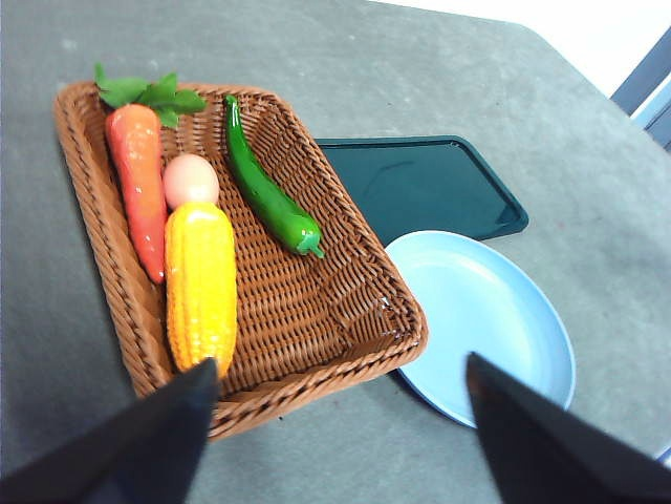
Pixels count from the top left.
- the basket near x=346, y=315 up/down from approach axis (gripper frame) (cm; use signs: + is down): 11
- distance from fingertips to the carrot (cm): 28
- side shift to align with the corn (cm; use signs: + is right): -9
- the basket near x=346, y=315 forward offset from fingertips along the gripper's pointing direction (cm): 23
